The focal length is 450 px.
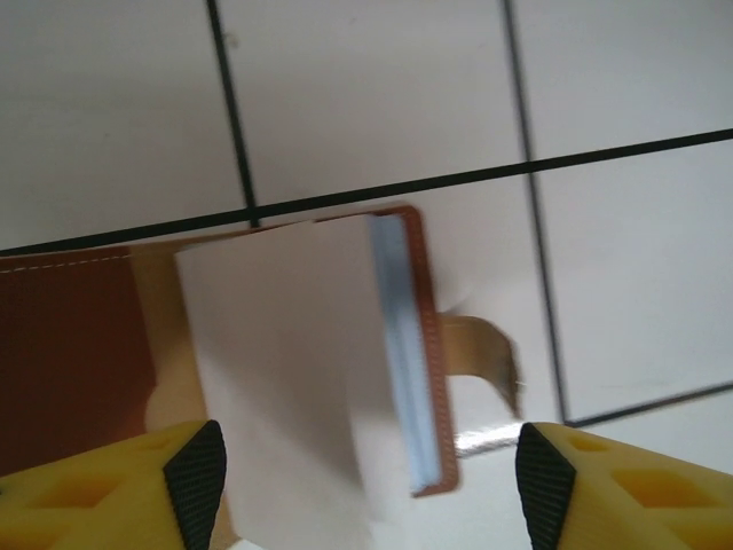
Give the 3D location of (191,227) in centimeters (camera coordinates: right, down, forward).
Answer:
(-5.7, -1.7, 14.9)

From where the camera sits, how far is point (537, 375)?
0.17m

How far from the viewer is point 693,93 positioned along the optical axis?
17.0cm

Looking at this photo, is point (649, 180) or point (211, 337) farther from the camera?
point (649, 180)

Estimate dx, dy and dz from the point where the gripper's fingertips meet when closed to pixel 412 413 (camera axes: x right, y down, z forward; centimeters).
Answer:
(1.6, 1.3, 6.5)

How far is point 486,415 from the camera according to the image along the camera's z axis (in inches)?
6.63

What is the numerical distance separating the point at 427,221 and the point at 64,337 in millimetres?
125

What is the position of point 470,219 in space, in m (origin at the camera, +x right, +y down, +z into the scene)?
(0.038, -0.021, 0.162)

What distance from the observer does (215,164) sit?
14.8 cm

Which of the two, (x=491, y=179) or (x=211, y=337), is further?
(x=491, y=179)

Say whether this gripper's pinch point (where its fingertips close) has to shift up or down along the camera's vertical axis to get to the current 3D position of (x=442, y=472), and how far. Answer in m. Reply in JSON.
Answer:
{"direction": "down", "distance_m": 0.037}

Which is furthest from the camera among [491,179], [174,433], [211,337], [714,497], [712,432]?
[712,432]

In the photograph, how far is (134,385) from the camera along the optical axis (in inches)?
5.73

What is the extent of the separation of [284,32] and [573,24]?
10.3cm

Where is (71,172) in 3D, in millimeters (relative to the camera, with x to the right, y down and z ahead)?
(-93, -33, 143)

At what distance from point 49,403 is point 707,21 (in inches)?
10.49

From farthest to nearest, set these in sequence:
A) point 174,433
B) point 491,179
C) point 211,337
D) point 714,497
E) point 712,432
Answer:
point 712,432 → point 491,179 → point 211,337 → point 174,433 → point 714,497

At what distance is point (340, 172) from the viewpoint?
154mm

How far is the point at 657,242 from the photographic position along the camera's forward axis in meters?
0.17

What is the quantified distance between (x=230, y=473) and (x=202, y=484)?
2.46 inches

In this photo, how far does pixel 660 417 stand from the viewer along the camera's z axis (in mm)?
179

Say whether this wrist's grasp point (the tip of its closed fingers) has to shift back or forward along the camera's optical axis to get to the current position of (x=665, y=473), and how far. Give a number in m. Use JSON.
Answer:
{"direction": "back", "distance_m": 0.024}

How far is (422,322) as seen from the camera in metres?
0.16

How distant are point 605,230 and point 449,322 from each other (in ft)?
0.23

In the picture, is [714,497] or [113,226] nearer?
[714,497]

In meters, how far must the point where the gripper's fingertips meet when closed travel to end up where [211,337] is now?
0.07
